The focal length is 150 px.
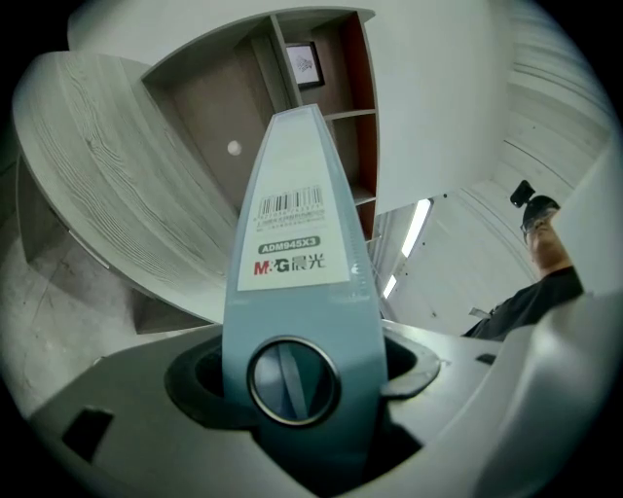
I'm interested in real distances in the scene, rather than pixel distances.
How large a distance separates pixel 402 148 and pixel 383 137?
133 mm

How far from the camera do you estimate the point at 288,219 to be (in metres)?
0.104

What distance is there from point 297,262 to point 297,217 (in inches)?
1.29

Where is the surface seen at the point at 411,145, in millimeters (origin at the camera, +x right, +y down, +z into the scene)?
(472, -497, 532)

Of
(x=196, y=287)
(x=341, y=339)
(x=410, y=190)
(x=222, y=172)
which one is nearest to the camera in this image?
(x=341, y=339)

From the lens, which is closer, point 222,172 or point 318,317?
point 318,317

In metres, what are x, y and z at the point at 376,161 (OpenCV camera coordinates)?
(0.220, -0.301, 0.436)

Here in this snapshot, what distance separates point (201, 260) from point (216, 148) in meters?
0.374

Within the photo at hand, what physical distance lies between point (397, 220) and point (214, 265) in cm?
325.5

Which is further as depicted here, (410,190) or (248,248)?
(410,190)

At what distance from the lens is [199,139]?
339 millimetres

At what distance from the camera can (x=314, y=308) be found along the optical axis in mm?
80

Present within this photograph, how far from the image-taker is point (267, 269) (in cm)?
9.4

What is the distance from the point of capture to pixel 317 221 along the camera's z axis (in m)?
0.101

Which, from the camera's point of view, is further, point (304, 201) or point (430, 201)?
point (430, 201)

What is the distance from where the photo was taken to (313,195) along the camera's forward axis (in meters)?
0.108

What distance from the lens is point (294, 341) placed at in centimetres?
7.4

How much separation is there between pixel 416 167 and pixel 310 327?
0.927 metres

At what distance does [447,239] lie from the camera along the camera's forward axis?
1.771 metres

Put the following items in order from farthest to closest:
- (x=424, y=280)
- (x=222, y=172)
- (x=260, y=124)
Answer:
1. (x=424, y=280)
2. (x=222, y=172)
3. (x=260, y=124)

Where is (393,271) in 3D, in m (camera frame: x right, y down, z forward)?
(2.230, 0.604, 3.675)

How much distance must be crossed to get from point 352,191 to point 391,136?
305 mm

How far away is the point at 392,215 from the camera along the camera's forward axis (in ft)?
9.480
